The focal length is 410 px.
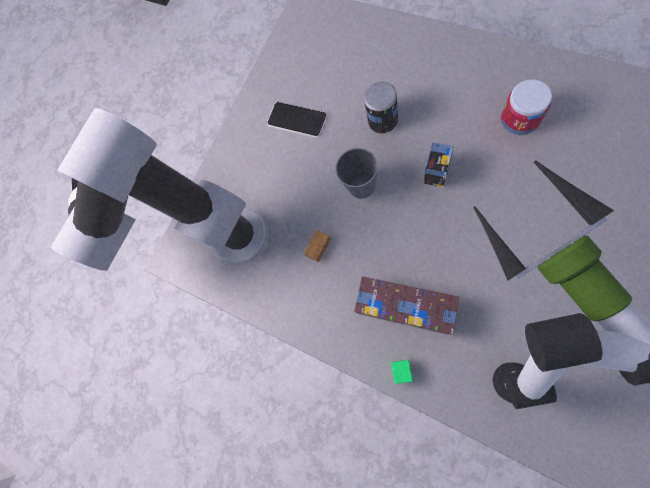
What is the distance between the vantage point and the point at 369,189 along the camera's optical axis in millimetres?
924

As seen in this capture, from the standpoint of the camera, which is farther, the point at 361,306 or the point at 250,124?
the point at 250,124

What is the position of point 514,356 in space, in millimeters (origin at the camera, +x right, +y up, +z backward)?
(386, -229, -837)

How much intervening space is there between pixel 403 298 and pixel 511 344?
0.241 m

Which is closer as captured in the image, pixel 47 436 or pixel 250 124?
pixel 250 124

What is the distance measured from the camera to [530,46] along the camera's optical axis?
990 mm

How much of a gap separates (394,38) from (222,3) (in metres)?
1.427

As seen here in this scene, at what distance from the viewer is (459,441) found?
4.657 feet

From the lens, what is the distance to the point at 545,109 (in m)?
0.859

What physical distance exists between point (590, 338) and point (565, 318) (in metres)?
0.034

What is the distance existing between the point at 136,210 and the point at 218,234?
1.281m

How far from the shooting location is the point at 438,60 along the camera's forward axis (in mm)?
1030

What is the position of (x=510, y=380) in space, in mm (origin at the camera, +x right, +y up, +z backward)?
(316, -233, -700)

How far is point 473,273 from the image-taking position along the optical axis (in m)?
0.891

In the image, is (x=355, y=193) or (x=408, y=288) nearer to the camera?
(x=408, y=288)

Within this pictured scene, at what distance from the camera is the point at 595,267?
0.519 metres

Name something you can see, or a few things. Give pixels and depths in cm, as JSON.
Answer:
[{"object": "block", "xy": [401, 371], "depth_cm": 83.8}, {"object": "phone", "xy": [298, 119], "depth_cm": 106.0}, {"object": "jar", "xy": [526, 107], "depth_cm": 85.9}, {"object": "box", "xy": [438, 165], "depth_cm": 87.7}]

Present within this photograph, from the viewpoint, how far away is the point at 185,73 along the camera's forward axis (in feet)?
6.696
